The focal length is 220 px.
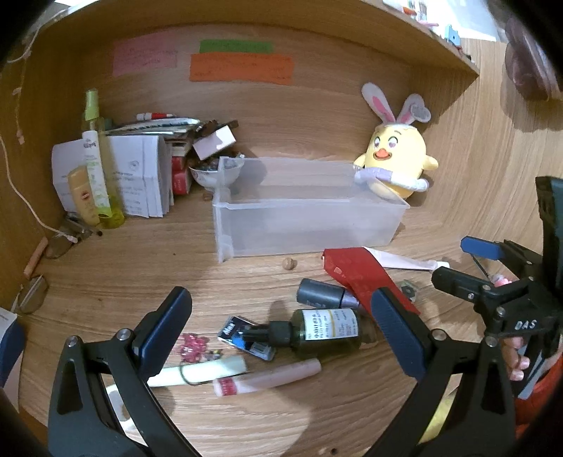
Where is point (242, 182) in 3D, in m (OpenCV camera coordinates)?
(-0.067, -0.077, 0.361)

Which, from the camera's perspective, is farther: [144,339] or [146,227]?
[146,227]

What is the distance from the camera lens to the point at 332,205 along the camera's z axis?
0.24m

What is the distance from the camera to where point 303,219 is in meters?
0.24

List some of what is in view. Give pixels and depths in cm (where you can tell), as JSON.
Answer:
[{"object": "white stick", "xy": [204, 373], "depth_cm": 12.7}, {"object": "small nut", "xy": [290, 263], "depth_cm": 24.8}, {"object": "small bowl", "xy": [215, 172]}, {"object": "pale pink tube", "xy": [405, 262], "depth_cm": 26.4}, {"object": "clear plastic bin", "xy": [306, 211]}, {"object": "red pouch", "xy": [359, 274], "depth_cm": 20.9}]

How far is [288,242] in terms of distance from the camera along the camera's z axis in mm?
260

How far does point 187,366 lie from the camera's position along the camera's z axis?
128 millimetres

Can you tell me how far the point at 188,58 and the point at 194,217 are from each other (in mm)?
319

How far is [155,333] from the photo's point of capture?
2.61 inches

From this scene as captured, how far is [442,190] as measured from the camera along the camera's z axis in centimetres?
38.2

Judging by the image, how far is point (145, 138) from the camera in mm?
236

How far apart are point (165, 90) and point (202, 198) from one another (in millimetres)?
242

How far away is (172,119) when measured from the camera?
292 millimetres

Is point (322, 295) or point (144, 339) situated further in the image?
point (322, 295)

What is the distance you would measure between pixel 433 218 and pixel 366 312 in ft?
1.25

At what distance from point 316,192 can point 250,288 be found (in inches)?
9.63

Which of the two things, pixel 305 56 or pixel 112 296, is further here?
pixel 305 56

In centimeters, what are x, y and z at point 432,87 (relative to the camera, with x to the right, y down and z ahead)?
(35.8, -33.2, 33.7)
